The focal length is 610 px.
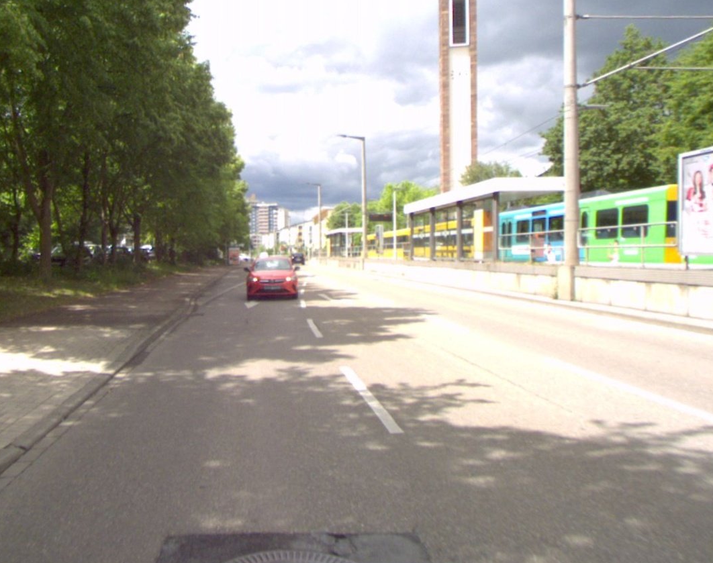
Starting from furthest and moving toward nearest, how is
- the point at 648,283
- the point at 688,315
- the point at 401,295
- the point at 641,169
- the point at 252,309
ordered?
the point at 641,169
the point at 401,295
the point at 252,309
the point at 648,283
the point at 688,315

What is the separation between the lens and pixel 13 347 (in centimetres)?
930

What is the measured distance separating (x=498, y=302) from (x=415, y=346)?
7.66m

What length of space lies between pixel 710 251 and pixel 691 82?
19257 mm

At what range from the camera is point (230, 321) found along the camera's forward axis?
49.2 ft

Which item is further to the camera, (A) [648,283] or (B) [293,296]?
(B) [293,296]

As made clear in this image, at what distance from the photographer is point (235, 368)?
8667mm

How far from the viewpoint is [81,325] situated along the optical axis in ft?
40.8

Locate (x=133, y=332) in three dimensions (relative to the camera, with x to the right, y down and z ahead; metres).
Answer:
(-4.52, 1.03, 11.58)

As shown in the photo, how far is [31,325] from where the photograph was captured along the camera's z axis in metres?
12.2

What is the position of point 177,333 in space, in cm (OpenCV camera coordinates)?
(-392, 113, 1260)

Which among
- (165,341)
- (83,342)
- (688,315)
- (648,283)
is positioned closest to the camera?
(83,342)

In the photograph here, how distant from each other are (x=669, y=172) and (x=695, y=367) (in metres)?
25.0

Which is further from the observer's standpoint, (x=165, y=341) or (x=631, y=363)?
(x=165, y=341)

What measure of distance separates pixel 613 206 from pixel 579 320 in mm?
12479

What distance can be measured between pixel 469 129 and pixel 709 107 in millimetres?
54477

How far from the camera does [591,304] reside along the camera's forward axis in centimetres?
1532

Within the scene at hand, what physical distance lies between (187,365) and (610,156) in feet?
95.6

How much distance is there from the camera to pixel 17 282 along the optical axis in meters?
20.5

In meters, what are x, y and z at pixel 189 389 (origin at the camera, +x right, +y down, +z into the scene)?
(-2.15, 1.36, 7.43)

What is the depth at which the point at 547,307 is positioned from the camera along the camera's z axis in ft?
52.8

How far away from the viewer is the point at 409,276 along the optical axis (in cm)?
3060

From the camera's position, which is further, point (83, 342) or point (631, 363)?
point (83, 342)
